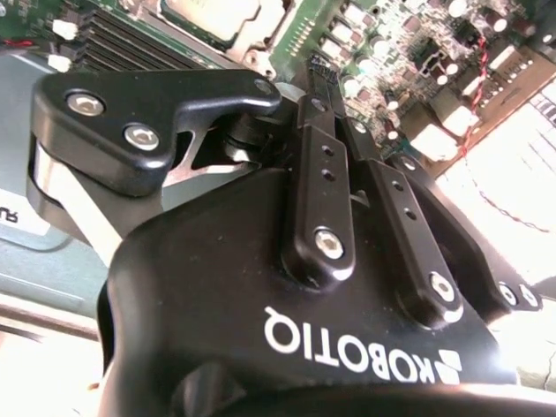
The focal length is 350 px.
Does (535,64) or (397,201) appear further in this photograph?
(535,64)

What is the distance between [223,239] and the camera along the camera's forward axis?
0.064 metres

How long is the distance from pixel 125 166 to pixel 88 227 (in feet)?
0.050

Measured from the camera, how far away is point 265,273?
62 millimetres

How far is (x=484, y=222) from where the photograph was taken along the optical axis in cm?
17.7

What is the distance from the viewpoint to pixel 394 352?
0.061m

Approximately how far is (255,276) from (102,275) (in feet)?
0.368

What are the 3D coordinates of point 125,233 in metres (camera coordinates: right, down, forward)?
(-0.029, 0.005, 0.066)

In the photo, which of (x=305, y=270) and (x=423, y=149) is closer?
(x=305, y=270)

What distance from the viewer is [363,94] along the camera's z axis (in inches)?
8.58

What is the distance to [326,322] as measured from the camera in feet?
0.196

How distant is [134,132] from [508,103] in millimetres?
199

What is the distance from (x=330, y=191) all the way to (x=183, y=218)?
3.3 centimetres

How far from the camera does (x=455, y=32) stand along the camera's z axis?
7.58 inches

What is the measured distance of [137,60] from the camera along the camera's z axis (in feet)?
0.673

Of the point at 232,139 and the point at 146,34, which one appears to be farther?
the point at 146,34

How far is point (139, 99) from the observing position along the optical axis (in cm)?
7.9

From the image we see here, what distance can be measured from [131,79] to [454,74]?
19.0cm

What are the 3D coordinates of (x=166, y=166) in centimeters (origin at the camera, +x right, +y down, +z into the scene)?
(-2.3, -0.9, 7.2)

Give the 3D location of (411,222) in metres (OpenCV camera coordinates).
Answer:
(0.031, 0.003, 0.082)

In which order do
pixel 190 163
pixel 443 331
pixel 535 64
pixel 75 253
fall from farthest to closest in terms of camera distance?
pixel 535 64 > pixel 75 253 > pixel 190 163 > pixel 443 331

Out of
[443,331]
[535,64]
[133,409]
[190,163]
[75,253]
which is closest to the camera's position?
[133,409]

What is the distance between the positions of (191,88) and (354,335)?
0.070 metres
